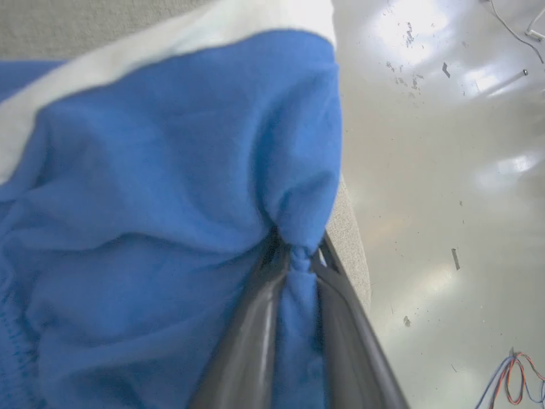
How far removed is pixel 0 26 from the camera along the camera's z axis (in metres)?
0.123

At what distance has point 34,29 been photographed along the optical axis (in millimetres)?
130

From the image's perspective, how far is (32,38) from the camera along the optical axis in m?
0.128

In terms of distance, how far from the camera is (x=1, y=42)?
0.401 feet
